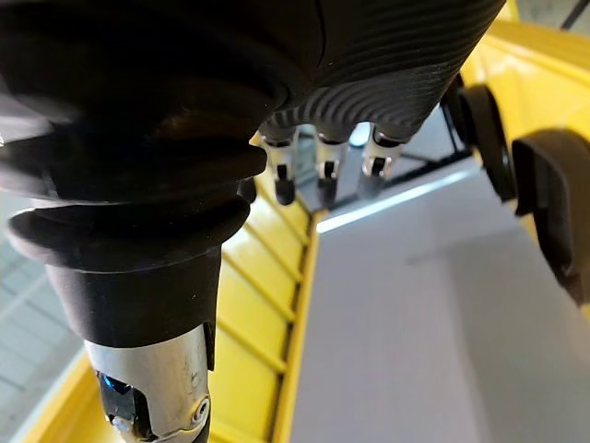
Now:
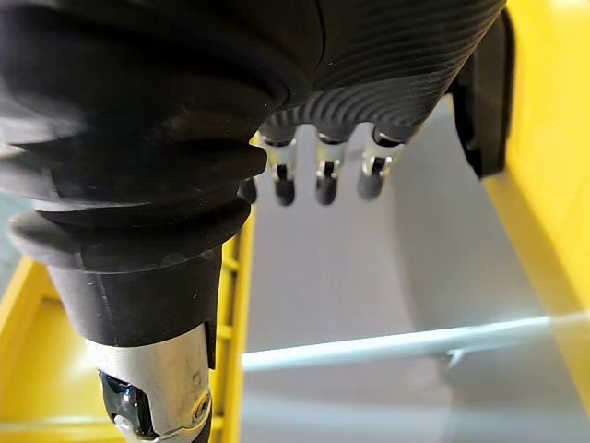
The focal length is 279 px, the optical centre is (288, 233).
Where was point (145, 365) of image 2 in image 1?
on the gripper
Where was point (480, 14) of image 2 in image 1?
on the gripper
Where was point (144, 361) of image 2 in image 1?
on the gripper
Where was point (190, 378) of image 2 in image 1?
on the gripper
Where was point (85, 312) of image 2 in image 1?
on the gripper
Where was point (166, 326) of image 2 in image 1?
on the gripper
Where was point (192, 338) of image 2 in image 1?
on the gripper
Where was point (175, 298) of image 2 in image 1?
on the gripper
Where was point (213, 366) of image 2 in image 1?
on the gripper
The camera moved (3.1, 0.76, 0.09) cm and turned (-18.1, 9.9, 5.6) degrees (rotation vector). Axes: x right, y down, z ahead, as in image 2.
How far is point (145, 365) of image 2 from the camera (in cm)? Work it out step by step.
Same point in image 1: it moves with the camera, so can't triangulate
Depth by eye ≈ 7.3 cm
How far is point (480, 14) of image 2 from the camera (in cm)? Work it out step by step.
Same point in image 1: it moves with the camera, so can't triangulate
Depth by eye ≈ 6.5 cm
